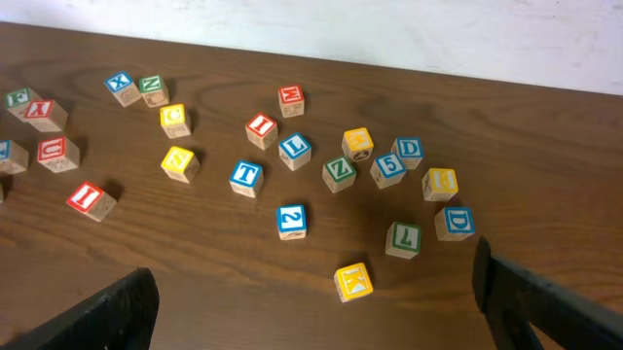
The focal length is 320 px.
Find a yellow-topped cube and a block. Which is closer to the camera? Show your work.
Yellow-topped cube: pixel (173, 120), depth ≈ 40.2 cm
Block: pixel (351, 278), depth ≈ 32.0 cm
Comparison: 32.0 < 40.2
Closer to the camera: block
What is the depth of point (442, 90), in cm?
48.4
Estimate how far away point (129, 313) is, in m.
0.080
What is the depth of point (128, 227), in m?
0.367
